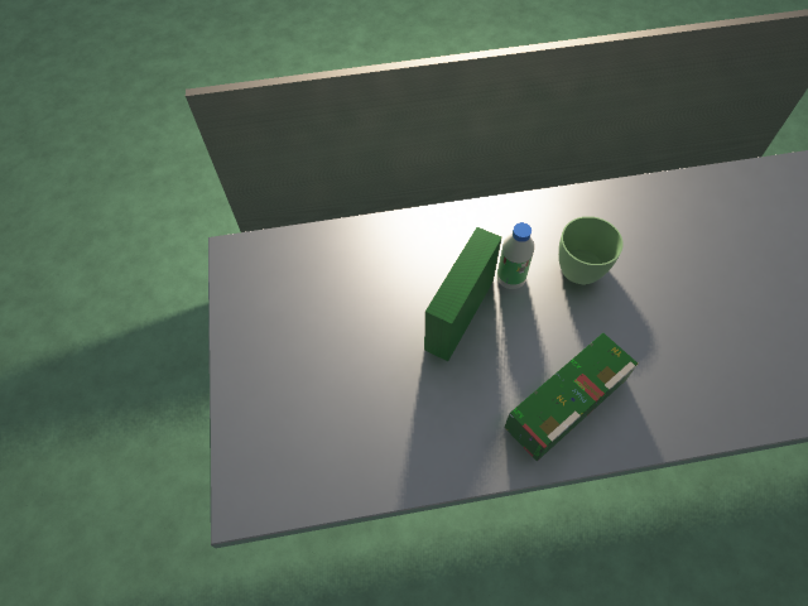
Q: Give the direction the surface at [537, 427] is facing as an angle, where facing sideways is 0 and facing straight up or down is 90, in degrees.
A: 90
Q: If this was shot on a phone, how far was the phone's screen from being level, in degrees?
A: 31
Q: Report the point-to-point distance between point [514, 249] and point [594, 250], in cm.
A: 20.1
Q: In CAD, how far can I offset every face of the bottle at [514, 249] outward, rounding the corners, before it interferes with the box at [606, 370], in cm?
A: 16.6
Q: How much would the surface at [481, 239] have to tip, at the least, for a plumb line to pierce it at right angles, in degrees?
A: 0
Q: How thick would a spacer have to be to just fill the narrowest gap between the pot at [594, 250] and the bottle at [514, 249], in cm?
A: 5.1
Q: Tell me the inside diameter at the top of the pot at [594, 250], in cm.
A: 9.8
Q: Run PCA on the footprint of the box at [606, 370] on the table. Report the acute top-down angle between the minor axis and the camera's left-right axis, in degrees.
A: 52
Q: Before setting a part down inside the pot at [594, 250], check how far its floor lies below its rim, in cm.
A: 7.8
